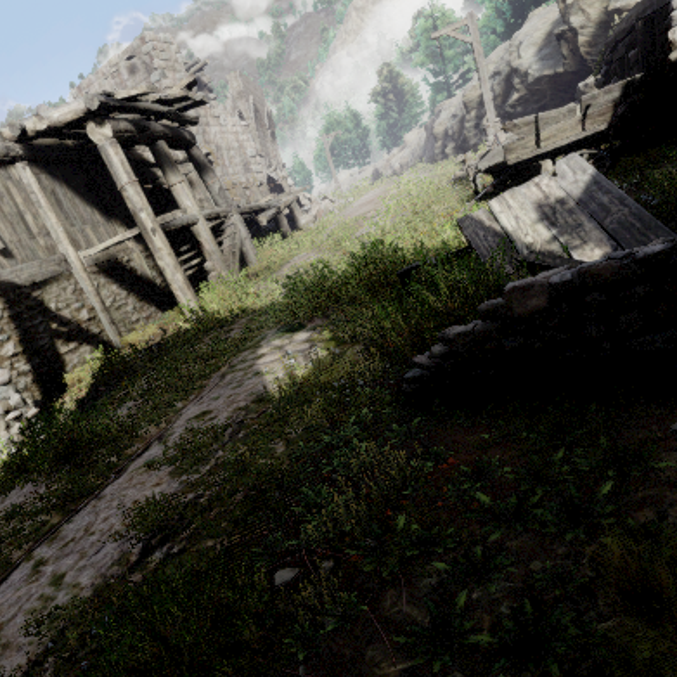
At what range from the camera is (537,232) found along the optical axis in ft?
21.3

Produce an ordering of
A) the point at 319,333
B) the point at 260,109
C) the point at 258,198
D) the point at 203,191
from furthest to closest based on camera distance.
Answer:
the point at 260,109
the point at 203,191
the point at 258,198
the point at 319,333

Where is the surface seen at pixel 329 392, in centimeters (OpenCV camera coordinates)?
(-10, 56, 557)

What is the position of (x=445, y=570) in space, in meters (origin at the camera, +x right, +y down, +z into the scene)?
(0.55, 1.21, 2.81)

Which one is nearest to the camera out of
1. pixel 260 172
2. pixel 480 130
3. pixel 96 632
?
pixel 96 632

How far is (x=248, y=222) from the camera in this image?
18.8m

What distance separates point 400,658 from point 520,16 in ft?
182

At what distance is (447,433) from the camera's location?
13.6 ft

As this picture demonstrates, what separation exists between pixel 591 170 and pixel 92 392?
7724mm

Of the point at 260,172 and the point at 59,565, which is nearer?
the point at 59,565

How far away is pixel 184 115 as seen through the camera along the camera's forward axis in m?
15.6

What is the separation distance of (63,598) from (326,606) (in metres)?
1.97

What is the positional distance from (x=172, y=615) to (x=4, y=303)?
9.51m

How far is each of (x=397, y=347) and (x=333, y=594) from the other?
10.3 ft

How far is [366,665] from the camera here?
238 cm

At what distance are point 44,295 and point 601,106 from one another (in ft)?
37.5

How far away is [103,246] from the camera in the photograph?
12.5 meters

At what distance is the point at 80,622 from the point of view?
3.04 metres

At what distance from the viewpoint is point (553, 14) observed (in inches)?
1063

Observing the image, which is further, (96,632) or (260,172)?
(260,172)

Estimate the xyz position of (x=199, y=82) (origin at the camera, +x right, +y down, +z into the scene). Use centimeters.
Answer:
(-796, -1413, 3292)

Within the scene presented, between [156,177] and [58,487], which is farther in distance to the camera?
[156,177]

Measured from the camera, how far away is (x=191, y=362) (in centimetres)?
833
